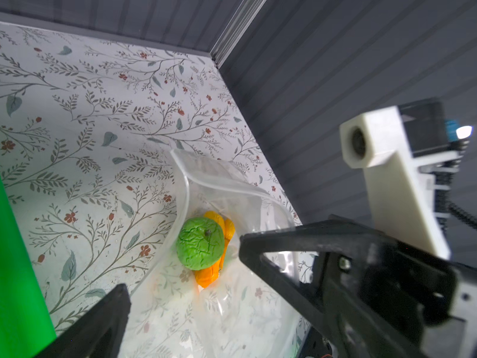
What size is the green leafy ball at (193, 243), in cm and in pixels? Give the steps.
Real size ≈ 6.7 cm
Endpoints: (176, 246), (223, 240)
Size in pixels = √((223 - 176)² + (246 - 240)²) = 47 px
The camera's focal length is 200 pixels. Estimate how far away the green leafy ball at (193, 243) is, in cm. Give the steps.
Distance = focal length · real size / size in pixels = 200 · 6.7 / 47 = 28.5 cm
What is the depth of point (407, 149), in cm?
11.4
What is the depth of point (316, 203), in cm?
60.3
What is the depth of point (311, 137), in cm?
56.2
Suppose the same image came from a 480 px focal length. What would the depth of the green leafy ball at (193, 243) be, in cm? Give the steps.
Distance = focal length · real size / size in pixels = 480 · 6.7 / 47 = 68.4 cm
